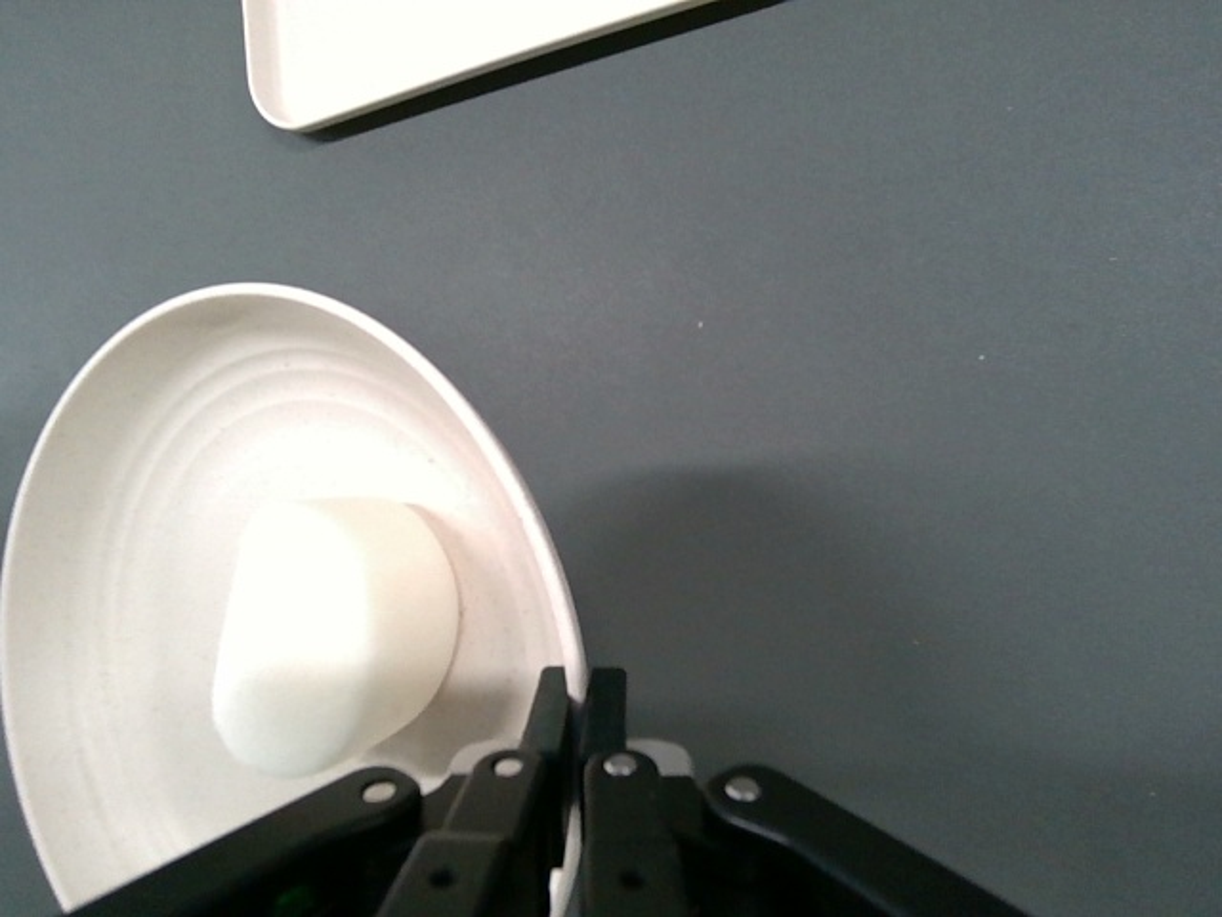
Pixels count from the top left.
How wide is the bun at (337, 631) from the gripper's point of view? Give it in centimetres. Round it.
Approximately 5 centimetres.

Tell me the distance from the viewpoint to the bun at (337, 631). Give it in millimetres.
151 millimetres from the camera.

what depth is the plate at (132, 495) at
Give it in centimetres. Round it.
20 centimetres or so.

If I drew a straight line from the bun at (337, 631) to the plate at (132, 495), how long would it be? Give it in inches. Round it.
~4 inches

